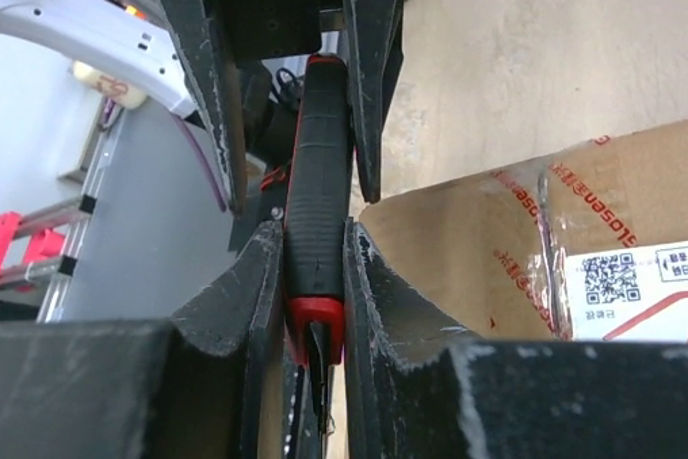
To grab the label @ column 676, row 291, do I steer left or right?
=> right
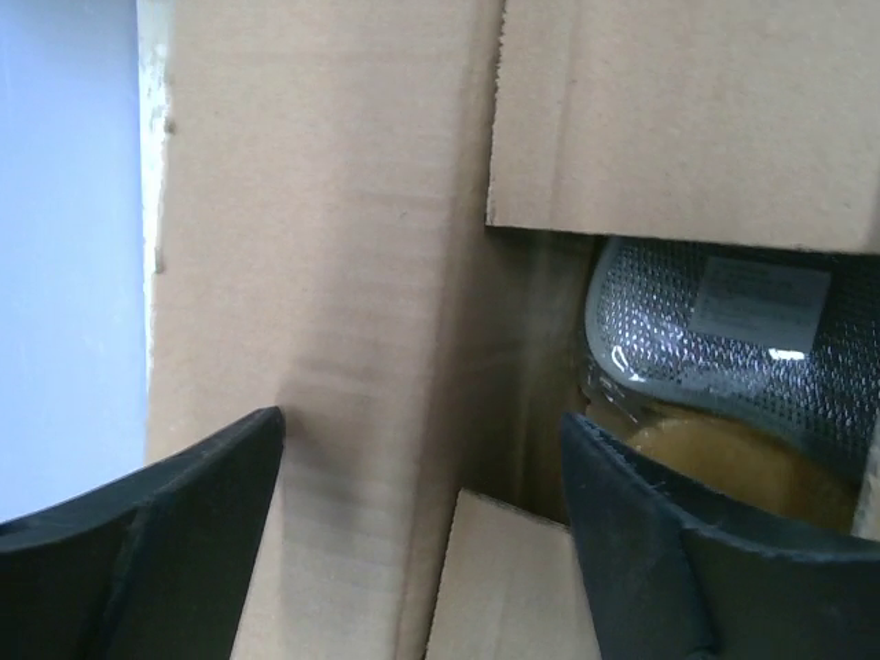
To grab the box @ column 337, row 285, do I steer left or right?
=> left
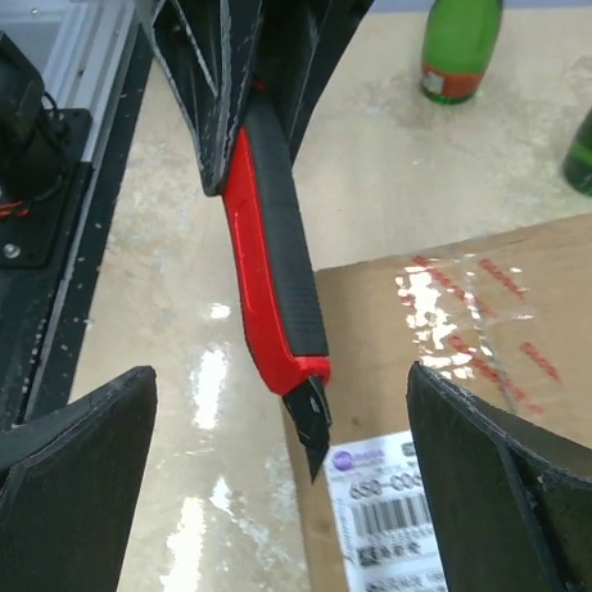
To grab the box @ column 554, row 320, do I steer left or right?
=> right
